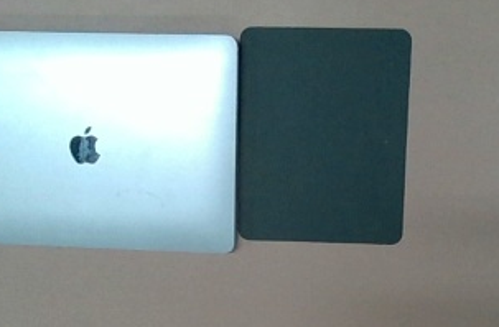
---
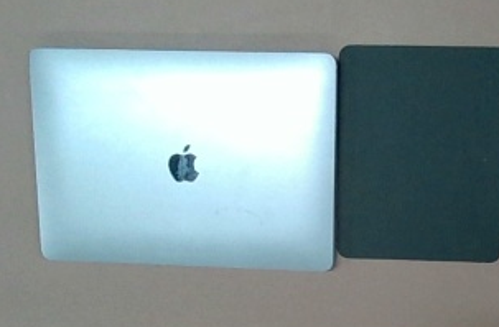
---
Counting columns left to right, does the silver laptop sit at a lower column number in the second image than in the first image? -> no
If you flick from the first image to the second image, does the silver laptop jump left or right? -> right
